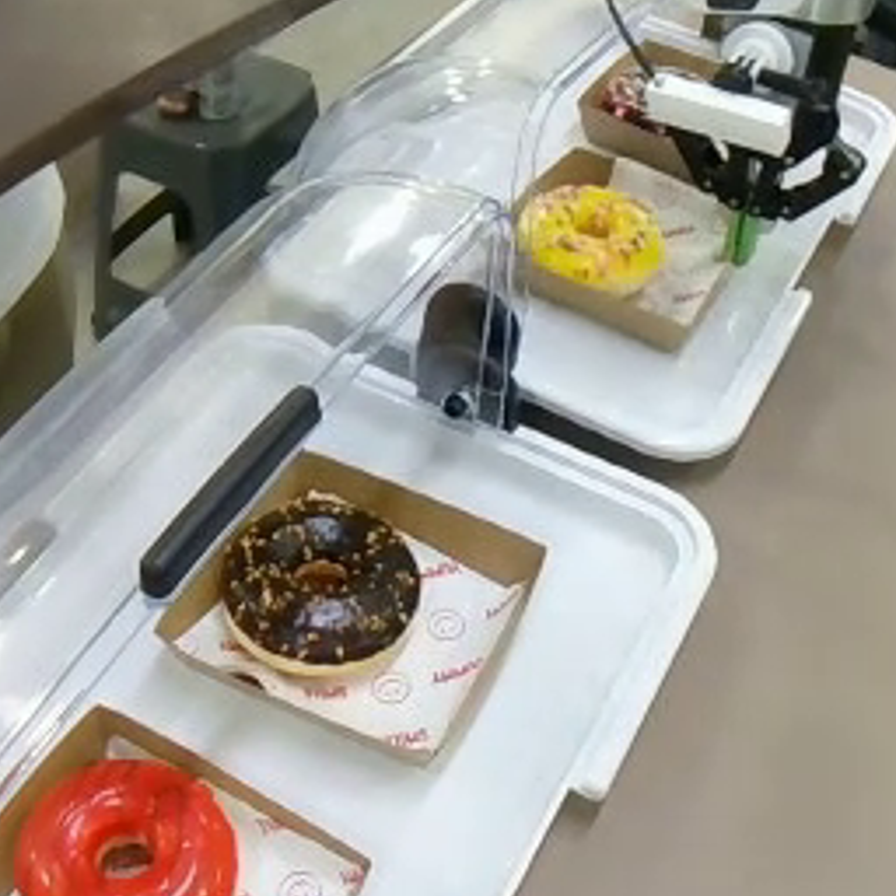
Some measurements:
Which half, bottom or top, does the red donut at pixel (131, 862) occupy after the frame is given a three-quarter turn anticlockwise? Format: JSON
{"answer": "top"}

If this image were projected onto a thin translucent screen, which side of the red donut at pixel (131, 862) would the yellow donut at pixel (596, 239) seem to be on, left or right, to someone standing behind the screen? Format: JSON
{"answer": "left"}

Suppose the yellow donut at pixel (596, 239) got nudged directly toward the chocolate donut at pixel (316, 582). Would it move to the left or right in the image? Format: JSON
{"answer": "left"}

